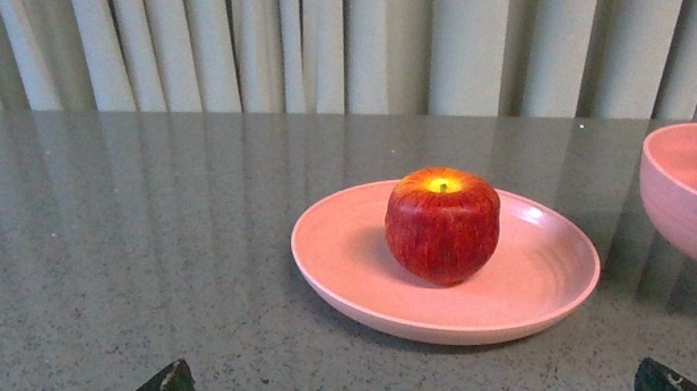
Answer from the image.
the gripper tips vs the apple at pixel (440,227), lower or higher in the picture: lower
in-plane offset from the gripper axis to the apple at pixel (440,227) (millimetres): right: 39 and down: 67
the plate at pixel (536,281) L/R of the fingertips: right
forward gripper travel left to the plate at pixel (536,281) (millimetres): 209
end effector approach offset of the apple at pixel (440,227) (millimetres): 193
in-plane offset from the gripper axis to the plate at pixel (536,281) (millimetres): right: 107 and down: 114
